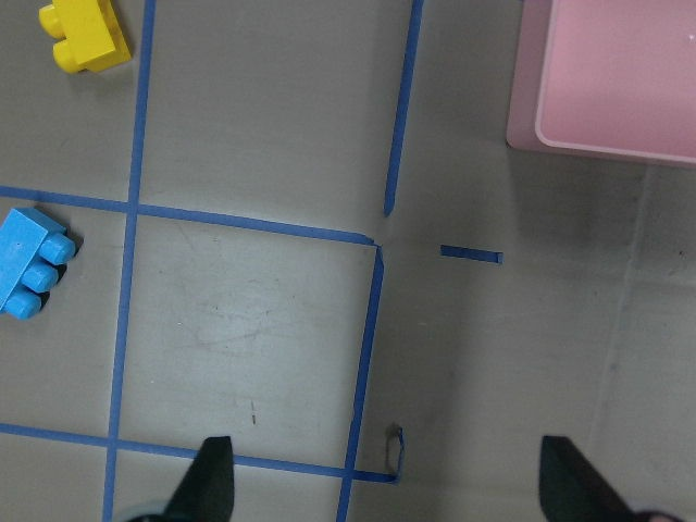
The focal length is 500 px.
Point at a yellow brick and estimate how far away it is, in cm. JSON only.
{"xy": [86, 36], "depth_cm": 43.2}
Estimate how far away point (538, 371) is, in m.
0.501
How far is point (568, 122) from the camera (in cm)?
47.0
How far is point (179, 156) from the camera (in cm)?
47.6
